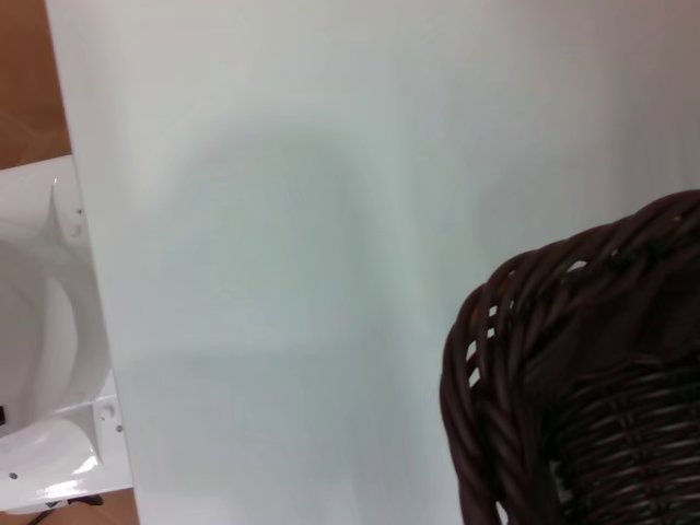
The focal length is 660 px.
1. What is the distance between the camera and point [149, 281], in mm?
Roughly 256 millimetres.
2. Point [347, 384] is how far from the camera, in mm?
Roughly 249 millimetres.
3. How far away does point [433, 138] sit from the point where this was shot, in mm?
Roughly 250 millimetres.
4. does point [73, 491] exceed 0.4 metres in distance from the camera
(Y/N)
Y.
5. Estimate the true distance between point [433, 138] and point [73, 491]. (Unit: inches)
Roughly 26 inches.
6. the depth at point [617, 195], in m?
Roughly 0.24 metres.
